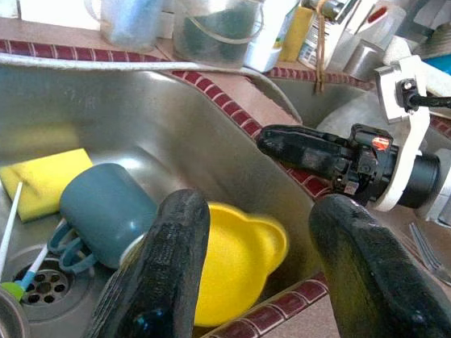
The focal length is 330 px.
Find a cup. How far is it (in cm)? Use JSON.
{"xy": [106, 206], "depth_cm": 31.9}
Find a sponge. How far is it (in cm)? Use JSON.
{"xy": [46, 176], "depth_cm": 35.9}
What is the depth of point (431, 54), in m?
0.704
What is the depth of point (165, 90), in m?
0.399
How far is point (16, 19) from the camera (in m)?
0.351
